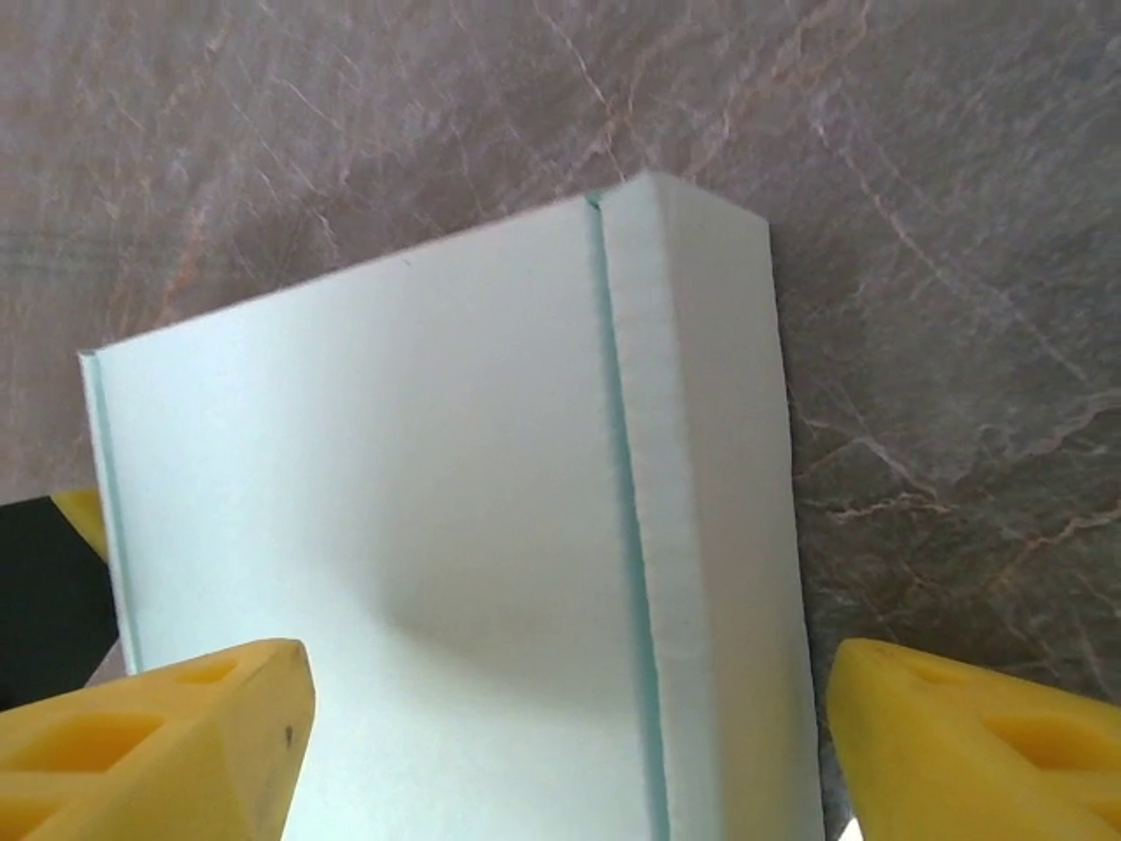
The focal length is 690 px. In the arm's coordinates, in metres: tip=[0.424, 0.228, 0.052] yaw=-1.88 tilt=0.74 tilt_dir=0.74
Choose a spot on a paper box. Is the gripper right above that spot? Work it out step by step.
Paper box: at (386, 473)
Where the gripper would land: (570, 672)
Gap right in the image ≈ -0.026 m
Gap up in the image ≈ 0.025 m
Image right, in the arm's axes = (cos(yaw), sin(yaw)) = (cos(-1.88), sin(-1.88)) = (-0.304, -0.953)
Image up, in the arm's axes = (-sin(yaw), cos(yaw)) = (0.953, -0.304)
Move = gap right · image right + gap up · image up = -0.026 · (-0.304, -0.953) + 0.025 · (0.953, -0.304) = (0.032, 0.017) m
Goal = tip + move = (0.424, 0.228) + (0.032, 0.017) = (0.456, 0.245) m
Distance to move = √(0.032² + 0.017²) = 0.036 m
Lined up (within 0.02 m)? 0.036 ≥ 0.02, so no
